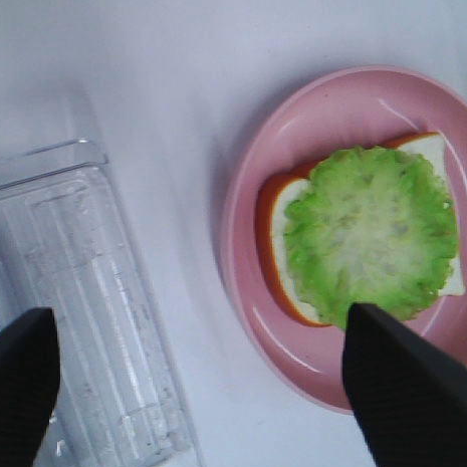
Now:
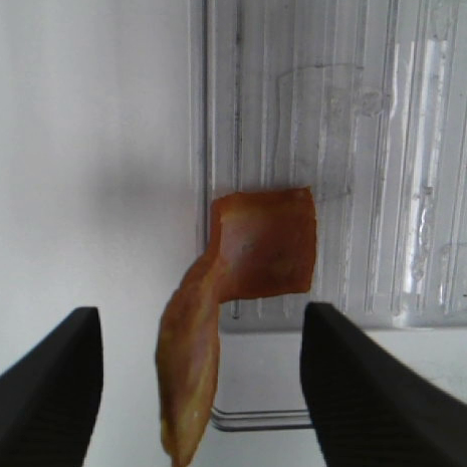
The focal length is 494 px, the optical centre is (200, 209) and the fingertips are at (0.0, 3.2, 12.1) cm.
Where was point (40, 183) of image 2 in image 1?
out of view
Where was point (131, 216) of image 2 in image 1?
out of view
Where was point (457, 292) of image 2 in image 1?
[142, 444]
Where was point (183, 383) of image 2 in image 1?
out of view
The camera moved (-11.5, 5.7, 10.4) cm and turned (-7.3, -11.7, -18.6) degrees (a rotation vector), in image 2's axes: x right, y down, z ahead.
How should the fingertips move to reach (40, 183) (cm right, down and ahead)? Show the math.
Match in image 1: out of view, so can't triangulate
Depth by eye ≈ 18.5 cm
Right of the camera = (x - centre x) · depth / focal length = (40 - 200) · 18.5 / 494 = -6.0 cm
Down from the camera = (y - centre y) · depth / focal length = (183 - 209) · 18.5 / 494 = -1.0 cm
Offset = (right, down, depth) - fingertips = (-6.0, -1.0, 18.5) - (0.0, 3.2, 12.1) = (-6.0, -4.2, 6.4) cm
If I closed now, would that point be between the fingertips? no
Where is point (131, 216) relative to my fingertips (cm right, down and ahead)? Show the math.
Match in image 1: out of view, so can't triangulate
Depth by eye ≈ 19.0 cm
Right of the camera = (x - centre x) · depth / focal length = (131 - 200) · 19.0 / 494 = -2.7 cm
Down from the camera = (y - centre y) · depth / focal length = (216 - 209) · 19.0 / 494 = 0.3 cm
Offset = (right, down, depth) - fingertips = (-2.7, 0.3, 19.0) - (0.0, 3.2, 12.1) = (-2.7, -2.9, 6.9) cm
If I closed now, would that point be between the fingertips? no
